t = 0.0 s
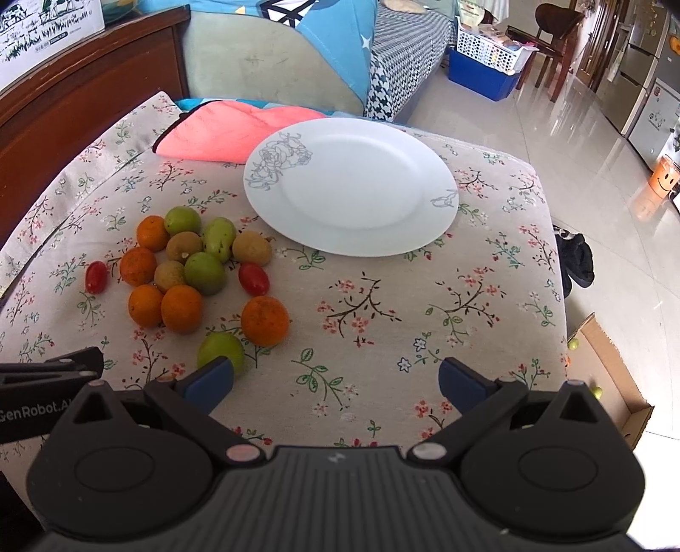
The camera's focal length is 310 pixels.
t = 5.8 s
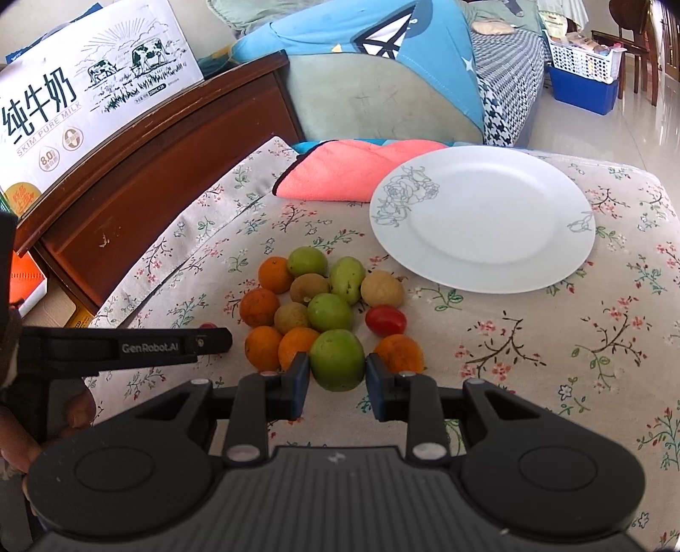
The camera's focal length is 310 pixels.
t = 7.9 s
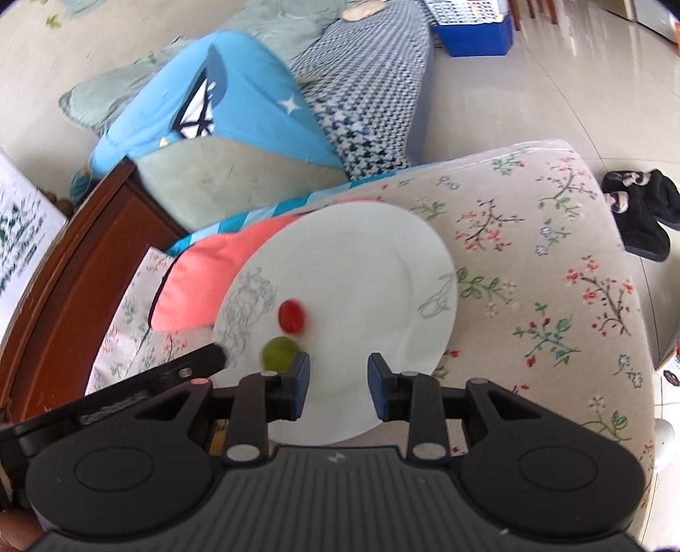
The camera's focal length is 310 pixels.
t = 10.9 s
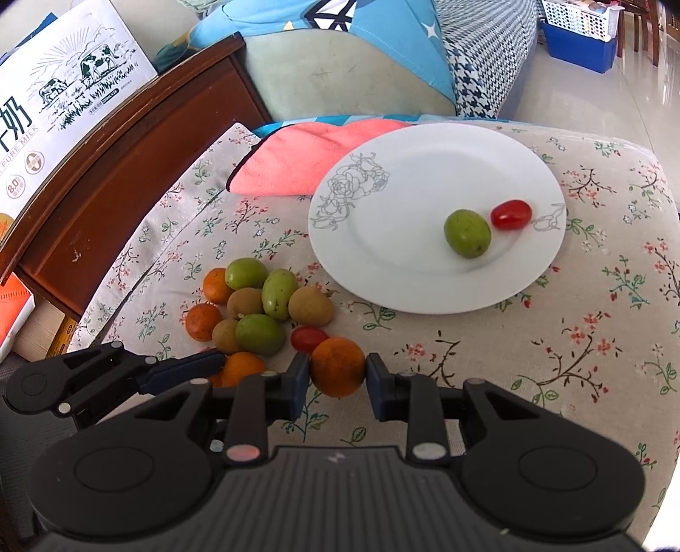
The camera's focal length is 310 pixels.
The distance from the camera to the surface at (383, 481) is 0.049 m.
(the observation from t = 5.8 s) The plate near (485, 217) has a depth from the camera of 0.250 m.
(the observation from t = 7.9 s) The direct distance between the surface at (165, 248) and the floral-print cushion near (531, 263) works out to 0.526 m.
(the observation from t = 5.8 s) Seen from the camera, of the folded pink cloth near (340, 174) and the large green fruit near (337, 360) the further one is the folded pink cloth.
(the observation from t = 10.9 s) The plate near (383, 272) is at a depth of 0.213 m.
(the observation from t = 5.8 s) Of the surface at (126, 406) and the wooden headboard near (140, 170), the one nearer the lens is the surface at (126, 406).
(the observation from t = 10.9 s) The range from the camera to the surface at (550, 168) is 0.227 m.
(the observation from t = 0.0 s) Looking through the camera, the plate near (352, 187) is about 0.290 m away.
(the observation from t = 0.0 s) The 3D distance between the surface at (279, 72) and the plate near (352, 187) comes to 0.268 m.
